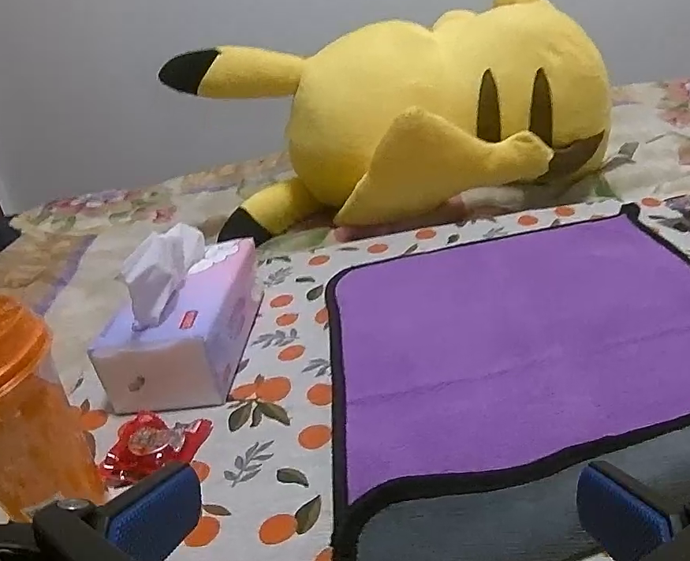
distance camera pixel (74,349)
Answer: approx. 21.1 inches
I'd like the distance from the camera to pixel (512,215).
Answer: approx. 22.6 inches
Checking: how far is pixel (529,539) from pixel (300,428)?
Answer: approx. 6.4 inches
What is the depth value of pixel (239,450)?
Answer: approx. 13.4 inches
